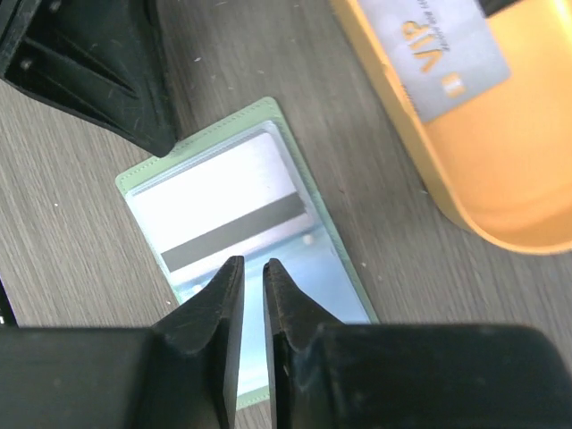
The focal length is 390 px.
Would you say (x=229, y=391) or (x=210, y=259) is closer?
(x=229, y=391)

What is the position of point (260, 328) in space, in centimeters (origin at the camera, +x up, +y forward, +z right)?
(-6.7, 22.5, -1.5)

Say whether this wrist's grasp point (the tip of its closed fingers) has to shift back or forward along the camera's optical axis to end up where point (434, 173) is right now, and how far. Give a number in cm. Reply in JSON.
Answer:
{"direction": "forward", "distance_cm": 2.9}

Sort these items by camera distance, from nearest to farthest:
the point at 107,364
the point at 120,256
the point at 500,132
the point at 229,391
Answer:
1. the point at 107,364
2. the point at 229,391
3. the point at 500,132
4. the point at 120,256

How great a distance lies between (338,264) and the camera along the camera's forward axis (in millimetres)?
220

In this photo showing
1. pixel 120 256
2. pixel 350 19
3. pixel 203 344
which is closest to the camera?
pixel 203 344

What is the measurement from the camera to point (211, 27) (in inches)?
8.37

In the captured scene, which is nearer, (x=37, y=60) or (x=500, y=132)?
(x=37, y=60)

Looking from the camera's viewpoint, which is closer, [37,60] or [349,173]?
[37,60]

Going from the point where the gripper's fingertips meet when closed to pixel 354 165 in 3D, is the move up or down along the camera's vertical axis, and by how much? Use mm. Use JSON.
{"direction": "up", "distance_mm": 47}

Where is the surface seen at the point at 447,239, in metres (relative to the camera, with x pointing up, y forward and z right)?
(-0.014, 0.217, 0.088)

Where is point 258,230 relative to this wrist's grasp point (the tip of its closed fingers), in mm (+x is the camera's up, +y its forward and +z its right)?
(11, 75, -2)

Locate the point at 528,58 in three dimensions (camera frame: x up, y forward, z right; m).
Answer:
(0.078, 0.200, 0.120)

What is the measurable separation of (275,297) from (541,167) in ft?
0.578

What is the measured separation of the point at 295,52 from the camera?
21.1 cm

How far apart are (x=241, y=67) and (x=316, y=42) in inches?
1.68

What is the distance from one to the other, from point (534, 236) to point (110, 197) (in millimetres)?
228

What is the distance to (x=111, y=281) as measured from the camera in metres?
0.234

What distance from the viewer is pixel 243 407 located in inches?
9.15

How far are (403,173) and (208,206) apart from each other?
0.361 feet

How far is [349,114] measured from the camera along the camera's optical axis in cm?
21.3

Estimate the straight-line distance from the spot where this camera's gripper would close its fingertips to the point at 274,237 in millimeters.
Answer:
75

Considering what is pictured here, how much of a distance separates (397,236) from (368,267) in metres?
0.024

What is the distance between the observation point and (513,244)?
17.4 cm

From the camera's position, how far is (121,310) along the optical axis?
236 mm

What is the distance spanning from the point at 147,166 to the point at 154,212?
2.7cm

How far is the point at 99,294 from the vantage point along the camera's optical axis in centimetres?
23.6
